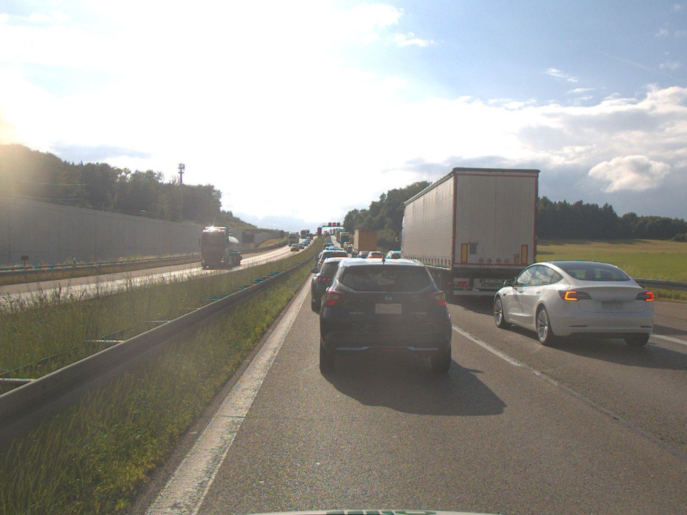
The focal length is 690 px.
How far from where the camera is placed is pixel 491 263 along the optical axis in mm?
20847

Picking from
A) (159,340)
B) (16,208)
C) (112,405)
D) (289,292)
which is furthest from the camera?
(16,208)

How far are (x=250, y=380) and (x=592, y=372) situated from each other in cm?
456

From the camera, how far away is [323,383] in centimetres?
837

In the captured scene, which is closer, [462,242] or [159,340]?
[159,340]

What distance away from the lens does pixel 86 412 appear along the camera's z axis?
510cm

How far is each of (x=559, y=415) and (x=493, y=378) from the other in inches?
77.9

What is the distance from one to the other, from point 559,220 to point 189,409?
16.3 metres

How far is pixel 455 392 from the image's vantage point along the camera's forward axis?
799cm

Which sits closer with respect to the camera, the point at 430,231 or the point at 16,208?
the point at 430,231

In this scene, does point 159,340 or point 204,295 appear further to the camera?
point 204,295

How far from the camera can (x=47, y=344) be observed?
5541 mm

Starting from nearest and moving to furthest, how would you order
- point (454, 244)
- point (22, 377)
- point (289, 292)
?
point (22, 377) → point (454, 244) → point (289, 292)

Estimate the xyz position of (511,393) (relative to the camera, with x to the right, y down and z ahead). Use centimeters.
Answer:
(188, 145, 776)

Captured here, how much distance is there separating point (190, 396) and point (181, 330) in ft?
7.07

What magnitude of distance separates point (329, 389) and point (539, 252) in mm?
14381

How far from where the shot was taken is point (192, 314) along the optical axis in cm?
900

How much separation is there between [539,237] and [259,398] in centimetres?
1512

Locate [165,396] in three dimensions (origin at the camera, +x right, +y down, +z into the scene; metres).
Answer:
(-1.56, 1.17, 6.11)

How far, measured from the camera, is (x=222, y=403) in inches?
284

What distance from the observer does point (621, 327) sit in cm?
1141

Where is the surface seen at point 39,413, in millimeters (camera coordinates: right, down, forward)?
(-1889, 925, 4320)

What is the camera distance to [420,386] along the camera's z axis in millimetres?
8138
